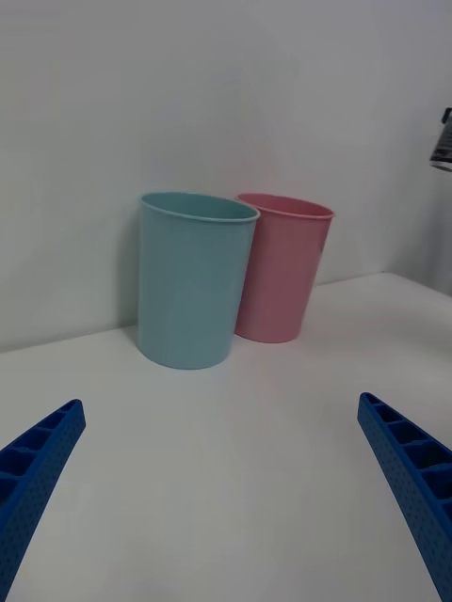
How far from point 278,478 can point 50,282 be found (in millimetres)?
383

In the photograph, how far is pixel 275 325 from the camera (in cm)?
60.7

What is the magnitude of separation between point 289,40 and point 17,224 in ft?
1.643

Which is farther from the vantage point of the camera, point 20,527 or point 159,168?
point 159,168

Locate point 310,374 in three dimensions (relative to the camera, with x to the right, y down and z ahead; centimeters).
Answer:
(12.6, 10.6, 54.6)

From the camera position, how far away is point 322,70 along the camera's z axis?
64.8 cm

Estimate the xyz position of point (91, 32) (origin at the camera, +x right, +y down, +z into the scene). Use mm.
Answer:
(-155, -317, 429)

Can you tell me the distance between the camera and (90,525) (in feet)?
0.980

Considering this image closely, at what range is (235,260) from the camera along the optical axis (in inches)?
18.60

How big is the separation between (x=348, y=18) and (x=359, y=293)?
0.538 meters

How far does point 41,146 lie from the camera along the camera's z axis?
0.443 metres

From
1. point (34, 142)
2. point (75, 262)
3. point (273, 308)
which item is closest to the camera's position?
point (34, 142)

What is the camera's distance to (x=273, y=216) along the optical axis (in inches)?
21.04

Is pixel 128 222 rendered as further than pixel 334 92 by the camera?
No

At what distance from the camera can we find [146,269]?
1.574 feet

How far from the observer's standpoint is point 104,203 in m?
0.507

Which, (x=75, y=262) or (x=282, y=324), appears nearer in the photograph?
(x=75, y=262)

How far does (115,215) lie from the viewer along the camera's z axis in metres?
0.523

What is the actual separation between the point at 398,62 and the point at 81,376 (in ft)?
2.768

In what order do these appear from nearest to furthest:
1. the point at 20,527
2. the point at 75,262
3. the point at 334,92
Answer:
the point at 20,527 < the point at 75,262 < the point at 334,92

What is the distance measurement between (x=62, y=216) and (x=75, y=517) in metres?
0.355

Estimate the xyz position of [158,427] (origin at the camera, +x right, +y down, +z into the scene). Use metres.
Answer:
(-0.073, 0.138, 0.408)

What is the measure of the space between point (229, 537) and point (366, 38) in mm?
826
